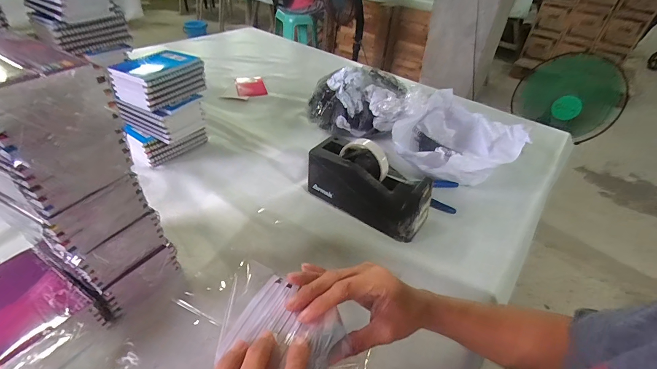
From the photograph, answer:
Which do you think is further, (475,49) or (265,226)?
(475,49)

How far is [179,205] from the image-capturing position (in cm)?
54.0

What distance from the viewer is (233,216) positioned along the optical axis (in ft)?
1.730

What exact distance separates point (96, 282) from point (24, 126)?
0.183 meters

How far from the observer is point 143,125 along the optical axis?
1.925 feet

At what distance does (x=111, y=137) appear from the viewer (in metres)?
0.311

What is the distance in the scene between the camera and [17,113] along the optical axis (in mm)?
237

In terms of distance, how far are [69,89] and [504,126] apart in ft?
2.437

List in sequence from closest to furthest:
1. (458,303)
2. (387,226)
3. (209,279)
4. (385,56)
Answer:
1. (458,303)
2. (209,279)
3. (387,226)
4. (385,56)

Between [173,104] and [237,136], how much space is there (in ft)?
0.492

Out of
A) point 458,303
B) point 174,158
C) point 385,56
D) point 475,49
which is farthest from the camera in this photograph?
point 385,56

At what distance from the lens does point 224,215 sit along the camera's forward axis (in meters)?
0.528

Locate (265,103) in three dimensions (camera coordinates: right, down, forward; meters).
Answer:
(-0.164, -0.208, 0.836)

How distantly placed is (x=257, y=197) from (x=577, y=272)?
154.9 centimetres

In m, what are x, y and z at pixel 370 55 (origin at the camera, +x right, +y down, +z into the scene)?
(0.287, -0.872, 2.194)

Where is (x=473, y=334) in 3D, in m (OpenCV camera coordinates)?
(0.146, 0.151, 0.326)

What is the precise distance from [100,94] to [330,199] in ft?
1.168

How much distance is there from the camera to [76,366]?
0.345 m

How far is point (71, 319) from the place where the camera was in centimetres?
34.7

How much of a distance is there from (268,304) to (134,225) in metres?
0.200

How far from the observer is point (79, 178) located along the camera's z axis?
0.969ft

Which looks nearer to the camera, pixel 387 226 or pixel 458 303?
pixel 458 303
